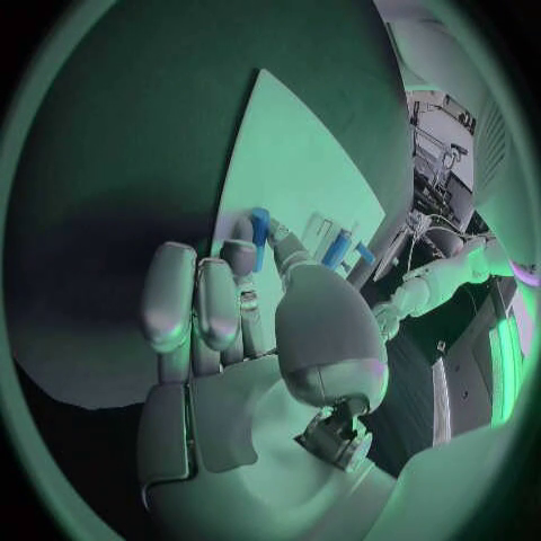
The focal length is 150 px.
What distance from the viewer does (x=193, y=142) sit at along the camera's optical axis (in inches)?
2.89

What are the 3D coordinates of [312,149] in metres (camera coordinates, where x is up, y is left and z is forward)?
(0.088, -0.042, 0.118)

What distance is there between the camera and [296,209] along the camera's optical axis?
0.494ft

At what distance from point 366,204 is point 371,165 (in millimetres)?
66

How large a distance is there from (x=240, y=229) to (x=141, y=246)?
0.264ft

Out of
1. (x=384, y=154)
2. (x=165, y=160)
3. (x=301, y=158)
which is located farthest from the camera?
(x=384, y=154)

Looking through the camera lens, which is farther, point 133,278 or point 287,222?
point 287,222

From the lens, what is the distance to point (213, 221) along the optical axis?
0.11m

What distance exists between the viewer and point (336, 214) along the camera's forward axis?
0.19 m

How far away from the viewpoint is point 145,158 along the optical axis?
0.06 meters

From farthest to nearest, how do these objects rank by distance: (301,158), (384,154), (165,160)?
(384,154)
(301,158)
(165,160)

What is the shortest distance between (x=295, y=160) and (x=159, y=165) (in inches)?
4.12

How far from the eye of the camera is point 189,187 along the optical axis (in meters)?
0.09

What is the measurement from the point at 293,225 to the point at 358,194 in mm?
129

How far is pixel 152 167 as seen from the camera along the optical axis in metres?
0.07

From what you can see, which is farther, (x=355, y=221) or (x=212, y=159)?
(x=355, y=221)

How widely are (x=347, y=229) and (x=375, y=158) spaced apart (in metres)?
0.11

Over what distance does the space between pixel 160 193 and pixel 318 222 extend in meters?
0.16

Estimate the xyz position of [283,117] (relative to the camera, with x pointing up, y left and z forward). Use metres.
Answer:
(0.090, -0.012, 0.090)

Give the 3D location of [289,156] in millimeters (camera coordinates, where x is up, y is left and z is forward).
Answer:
(76, -19, 112)

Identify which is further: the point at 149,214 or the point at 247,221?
the point at 247,221

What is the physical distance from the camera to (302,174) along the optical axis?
12.9cm

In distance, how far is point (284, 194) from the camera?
0.433ft
